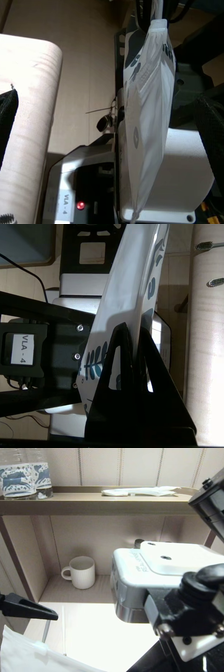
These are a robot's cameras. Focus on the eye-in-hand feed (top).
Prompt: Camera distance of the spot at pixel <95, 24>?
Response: Depth: 5.6 feet.

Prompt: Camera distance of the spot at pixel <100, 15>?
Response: Depth: 5.8 feet.

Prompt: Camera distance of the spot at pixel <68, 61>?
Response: Depth: 4.8 feet.

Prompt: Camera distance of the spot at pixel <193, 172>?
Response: Depth: 0.9 feet.

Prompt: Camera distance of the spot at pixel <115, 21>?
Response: Depth: 5.8 feet.

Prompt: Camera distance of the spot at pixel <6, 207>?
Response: Depth: 1.0 feet.

